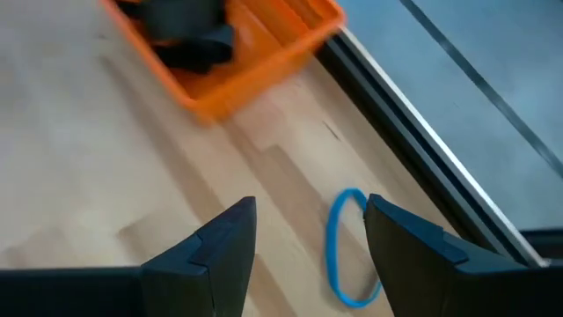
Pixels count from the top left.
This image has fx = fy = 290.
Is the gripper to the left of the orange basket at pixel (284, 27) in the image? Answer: no
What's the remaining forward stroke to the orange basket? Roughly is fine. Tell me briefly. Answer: Around 13 centimeters forward.
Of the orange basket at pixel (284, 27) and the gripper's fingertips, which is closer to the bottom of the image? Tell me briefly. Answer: The gripper's fingertips are nearer the bottom of the image than the orange basket at pixel (284, 27).
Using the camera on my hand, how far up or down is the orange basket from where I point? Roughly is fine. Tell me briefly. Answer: Around 7 centimeters up, I think.
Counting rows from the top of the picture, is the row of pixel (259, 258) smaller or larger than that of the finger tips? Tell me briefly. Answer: The row number is larger for pixel (259, 258).
